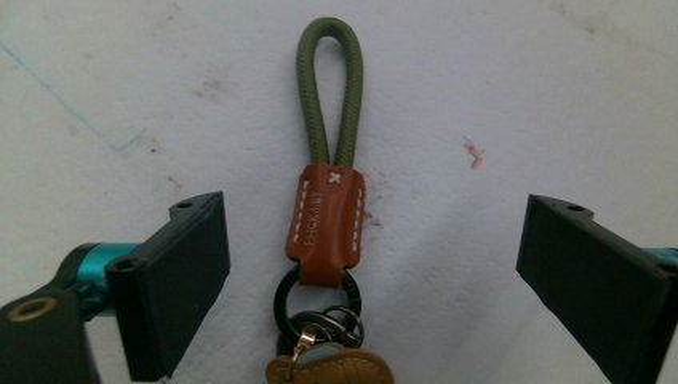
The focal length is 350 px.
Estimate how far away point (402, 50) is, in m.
0.150
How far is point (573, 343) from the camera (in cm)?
11.7
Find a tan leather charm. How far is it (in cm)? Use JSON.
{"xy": [325, 228], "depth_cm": 11.0}
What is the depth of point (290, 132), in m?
0.135
